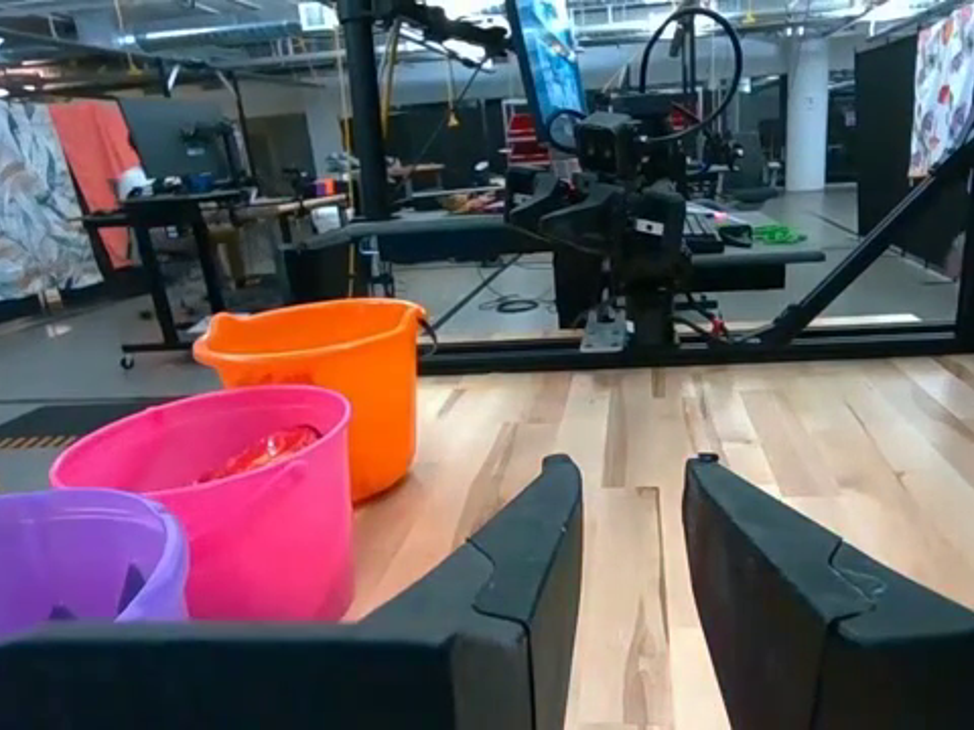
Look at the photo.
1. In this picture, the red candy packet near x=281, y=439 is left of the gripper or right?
Left.
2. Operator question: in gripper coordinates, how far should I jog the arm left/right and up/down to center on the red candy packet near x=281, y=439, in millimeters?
Left 200 mm; down 130 mm.
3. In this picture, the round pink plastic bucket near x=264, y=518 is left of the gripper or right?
Left.
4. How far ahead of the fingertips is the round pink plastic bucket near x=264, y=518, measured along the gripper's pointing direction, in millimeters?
171 mm.
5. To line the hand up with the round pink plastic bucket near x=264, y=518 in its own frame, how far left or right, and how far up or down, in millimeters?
Left 158 mm; down 116 mm.
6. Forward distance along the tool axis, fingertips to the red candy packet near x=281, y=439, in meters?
0.284 m.
